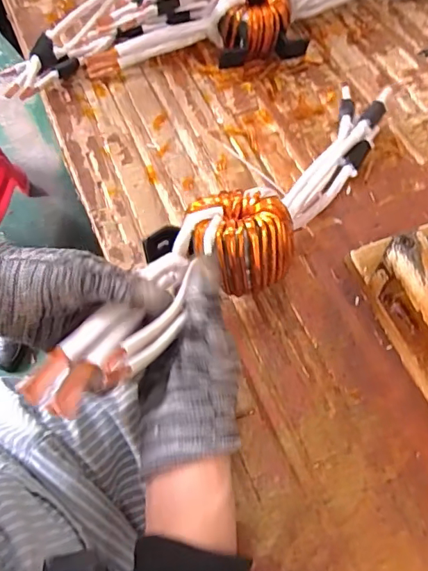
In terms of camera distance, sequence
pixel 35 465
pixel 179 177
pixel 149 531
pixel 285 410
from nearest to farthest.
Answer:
pixel 149 531
pixel 285 410
pixel 35 465
pixel 179 177

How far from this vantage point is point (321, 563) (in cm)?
31.1

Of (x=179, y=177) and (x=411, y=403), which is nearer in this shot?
(x=411, y=403)

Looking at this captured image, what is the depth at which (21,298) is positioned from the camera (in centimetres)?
29.4

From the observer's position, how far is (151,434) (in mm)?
276

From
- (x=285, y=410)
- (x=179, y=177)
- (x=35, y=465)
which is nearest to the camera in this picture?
(x=285, y=410)

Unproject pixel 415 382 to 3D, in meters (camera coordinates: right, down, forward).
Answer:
(0.152, 0.073, 0.365)

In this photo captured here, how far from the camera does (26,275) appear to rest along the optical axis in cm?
29.2

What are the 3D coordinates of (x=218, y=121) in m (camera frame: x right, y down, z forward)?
(0.005, -0.174, 0.503)

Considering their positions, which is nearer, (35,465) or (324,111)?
(35,465)

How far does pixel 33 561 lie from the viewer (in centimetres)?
31.8

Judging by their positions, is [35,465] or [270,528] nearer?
[270,528]

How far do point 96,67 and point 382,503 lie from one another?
505mm

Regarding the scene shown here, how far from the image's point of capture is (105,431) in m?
0.440

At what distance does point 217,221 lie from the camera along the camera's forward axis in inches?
13.29

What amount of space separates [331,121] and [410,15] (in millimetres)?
215

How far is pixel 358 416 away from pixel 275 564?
4.56 inches

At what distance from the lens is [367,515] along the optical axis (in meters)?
0.325

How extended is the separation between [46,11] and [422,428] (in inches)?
24.96

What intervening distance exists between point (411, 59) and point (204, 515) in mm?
529

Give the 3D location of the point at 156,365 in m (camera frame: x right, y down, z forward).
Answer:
(-0.039, 0.055, 0.325)

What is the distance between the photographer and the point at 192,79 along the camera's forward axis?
0.530m

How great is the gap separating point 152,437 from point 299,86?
415mm
